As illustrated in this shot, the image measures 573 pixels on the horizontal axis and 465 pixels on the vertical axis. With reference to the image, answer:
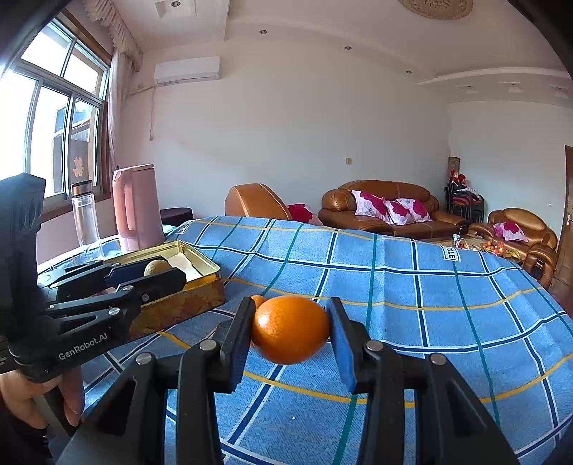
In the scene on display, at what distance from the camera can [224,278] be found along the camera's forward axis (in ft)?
1.21

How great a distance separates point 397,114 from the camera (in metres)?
2.71

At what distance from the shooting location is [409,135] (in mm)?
2865

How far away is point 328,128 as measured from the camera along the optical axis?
8.341 ft

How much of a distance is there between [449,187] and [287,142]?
2.88 m

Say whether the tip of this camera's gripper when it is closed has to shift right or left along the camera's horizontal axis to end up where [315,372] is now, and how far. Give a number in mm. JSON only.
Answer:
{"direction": "right", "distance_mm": 25}

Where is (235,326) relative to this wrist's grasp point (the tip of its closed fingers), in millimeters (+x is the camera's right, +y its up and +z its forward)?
(-24, 1, -39)

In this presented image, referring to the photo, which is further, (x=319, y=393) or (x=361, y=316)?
(x=361, y=316)

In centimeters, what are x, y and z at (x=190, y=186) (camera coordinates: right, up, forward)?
(-114.8, 69.5, 232.8)

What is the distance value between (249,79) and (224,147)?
934mm

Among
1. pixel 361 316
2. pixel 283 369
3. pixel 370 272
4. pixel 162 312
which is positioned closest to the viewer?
pixel 283 369

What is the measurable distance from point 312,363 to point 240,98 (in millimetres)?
2737

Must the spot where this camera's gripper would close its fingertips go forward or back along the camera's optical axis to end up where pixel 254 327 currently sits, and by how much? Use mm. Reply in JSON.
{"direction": "back", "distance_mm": 31}

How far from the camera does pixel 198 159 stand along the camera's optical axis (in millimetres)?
2250

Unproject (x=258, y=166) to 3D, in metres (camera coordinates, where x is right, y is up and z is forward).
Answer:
(-0.359, 0.944, 2.481)

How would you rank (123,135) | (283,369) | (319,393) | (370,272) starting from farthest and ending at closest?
1. (123,135)
2. (370,272)
3. (283,369)
4. (319,393)

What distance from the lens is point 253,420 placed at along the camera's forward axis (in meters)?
0.14

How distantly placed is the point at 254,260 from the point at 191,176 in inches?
91.54

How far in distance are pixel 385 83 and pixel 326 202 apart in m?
2.27

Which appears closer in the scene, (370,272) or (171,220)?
(370,272)

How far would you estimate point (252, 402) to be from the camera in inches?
6.06

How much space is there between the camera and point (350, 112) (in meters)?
2.53

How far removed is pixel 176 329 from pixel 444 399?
0.28 metres

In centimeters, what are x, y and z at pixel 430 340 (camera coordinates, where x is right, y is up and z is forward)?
(17.0, -11.3, 20.7)

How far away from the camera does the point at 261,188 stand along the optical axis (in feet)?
5.09

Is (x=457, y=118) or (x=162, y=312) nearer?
(x=162, y=312)

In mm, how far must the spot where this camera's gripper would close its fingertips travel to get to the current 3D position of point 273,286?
219
